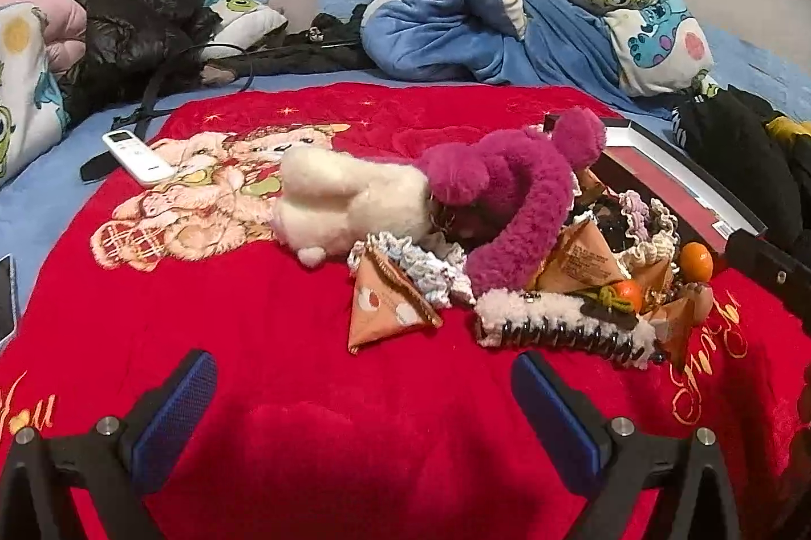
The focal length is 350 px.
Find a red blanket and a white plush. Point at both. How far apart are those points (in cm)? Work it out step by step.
Red blanket: pixel (260, 313), depth ≈ 20.2 cm
White plush: pixel (351, 199), depth ≈ 20.1 cm
Gap across the image ≈ 8.7 cm
Depth gap = 20.2 - 20.1 = 0.1 cm
Straight-line distance = √(gap across the image² + depth gap²) = √(8.7² + 0.1²) = 8.7 cm
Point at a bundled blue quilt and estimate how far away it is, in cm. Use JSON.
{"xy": [505, 5], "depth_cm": 64.1}
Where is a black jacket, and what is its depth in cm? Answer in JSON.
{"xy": [134, 17], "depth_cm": 57.0}
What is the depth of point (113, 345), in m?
0.17
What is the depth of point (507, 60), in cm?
70.7
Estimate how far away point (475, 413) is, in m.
0.15
